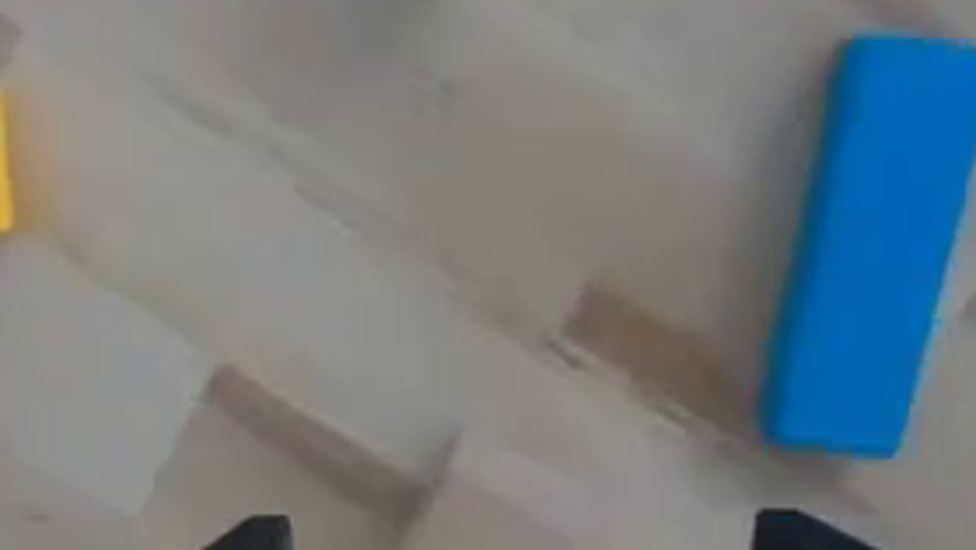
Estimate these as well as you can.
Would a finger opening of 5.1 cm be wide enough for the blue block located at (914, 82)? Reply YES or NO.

YES

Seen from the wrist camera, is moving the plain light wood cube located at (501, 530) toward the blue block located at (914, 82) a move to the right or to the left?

Right

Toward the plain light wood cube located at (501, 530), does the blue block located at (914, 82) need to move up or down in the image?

Down

